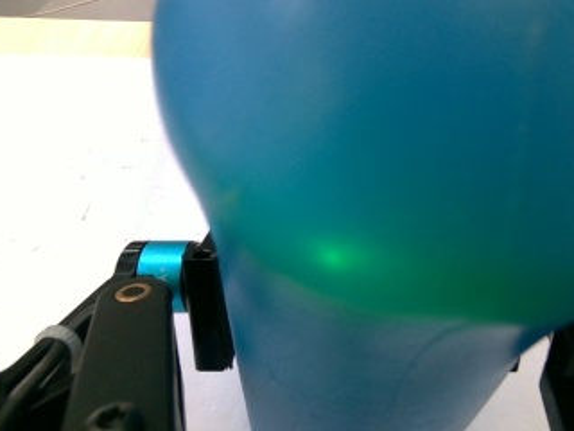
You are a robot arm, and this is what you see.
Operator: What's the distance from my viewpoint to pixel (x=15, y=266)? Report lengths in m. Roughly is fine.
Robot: I'd say 0.20 m.
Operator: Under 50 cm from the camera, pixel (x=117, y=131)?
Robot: yes
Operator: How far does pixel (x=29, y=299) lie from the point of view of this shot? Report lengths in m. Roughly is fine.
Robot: The camera is 0.19 m from pixel (x=29, y=299).
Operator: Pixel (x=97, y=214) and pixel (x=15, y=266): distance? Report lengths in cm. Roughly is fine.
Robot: Around 5 cm, point to point.
